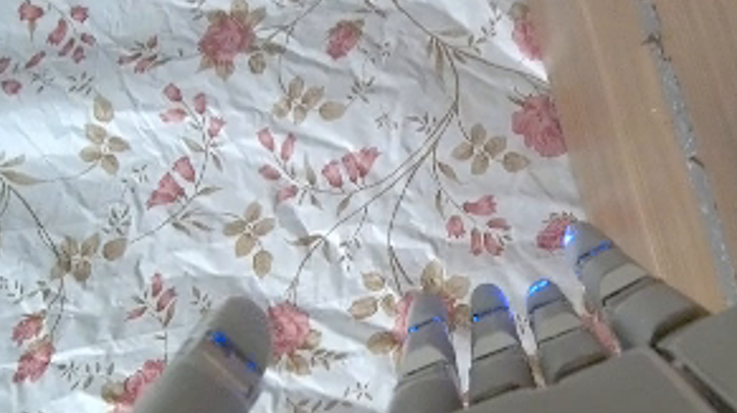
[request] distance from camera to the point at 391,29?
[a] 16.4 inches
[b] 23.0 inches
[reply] b
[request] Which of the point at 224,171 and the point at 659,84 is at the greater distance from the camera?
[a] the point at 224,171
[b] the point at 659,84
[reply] a
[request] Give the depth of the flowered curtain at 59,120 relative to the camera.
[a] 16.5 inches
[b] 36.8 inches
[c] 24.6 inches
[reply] c
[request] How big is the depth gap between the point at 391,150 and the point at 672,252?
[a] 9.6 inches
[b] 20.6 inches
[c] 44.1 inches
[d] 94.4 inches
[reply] a
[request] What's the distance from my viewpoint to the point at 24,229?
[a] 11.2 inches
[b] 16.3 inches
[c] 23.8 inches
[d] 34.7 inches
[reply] c
